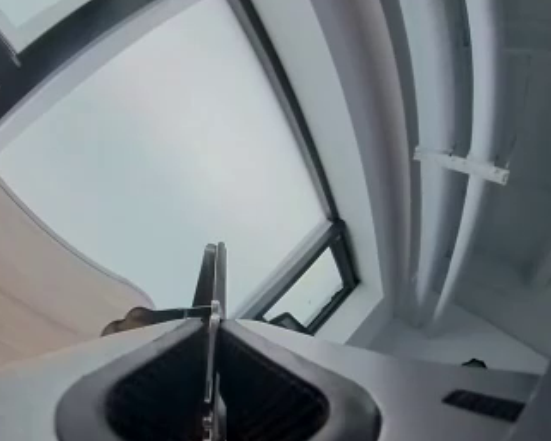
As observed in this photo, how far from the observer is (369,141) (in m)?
1.255

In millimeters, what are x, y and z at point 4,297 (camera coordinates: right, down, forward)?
(-348, 118, 222)

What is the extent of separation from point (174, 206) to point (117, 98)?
1.700 ft

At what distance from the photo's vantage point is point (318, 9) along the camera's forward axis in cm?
75.7

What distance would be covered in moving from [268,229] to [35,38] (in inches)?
55.66

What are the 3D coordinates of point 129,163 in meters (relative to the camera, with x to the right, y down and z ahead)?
(-0.556, -0.216, 0.872)

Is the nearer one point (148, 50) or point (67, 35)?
point (67, 35)

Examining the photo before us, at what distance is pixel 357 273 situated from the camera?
2.457 m

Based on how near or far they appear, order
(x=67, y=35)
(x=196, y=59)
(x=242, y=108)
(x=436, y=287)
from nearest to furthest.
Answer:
(x=67, y=35)
(x=196, y=59)
(x=242, y=108)
(x=436, y=287)

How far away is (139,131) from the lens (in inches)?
33.44

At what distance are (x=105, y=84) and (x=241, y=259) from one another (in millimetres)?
1137

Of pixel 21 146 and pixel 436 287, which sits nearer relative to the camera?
pixel 21 146

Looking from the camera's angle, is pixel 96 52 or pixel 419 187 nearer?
pixel 96 52

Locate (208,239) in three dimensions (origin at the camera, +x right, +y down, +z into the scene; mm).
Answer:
(-334, 100, 1281)

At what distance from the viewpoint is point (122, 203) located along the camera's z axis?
91.3 centimetres

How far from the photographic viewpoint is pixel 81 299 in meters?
0.406

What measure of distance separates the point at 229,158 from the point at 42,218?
84.6 cm

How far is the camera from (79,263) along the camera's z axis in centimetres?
50.0

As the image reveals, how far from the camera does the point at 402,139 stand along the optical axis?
4.265ft

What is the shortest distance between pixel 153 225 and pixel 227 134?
532mm

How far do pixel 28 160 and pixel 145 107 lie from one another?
0.478 meters

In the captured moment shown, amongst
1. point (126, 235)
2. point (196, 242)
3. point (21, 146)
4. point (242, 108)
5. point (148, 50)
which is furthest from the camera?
point (196, 242)

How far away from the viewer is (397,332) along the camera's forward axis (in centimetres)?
301.3
